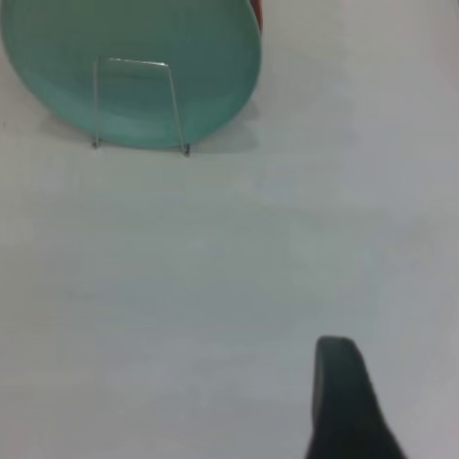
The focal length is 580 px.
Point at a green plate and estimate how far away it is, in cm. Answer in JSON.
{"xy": [207, 38], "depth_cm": 50.7}
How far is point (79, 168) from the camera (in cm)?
52.2
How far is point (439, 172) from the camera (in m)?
0.542
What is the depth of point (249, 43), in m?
0.499
